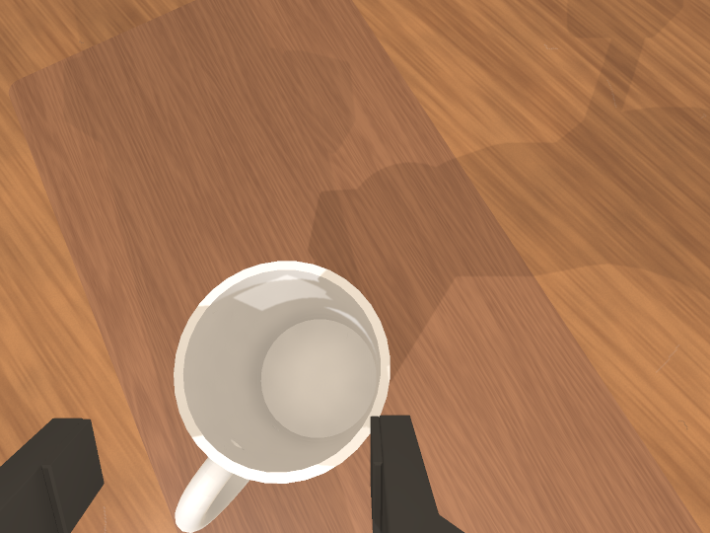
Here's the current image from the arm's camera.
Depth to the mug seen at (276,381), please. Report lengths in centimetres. ~25.1 centimetres
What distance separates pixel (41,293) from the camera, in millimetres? ~272 millimetres
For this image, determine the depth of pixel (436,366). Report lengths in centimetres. ~25.4 centimetres
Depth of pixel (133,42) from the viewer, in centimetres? ~31.5 centimetres
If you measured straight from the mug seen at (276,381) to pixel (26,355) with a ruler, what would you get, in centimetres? ~14.3 centimetres
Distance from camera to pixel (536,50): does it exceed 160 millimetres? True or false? True
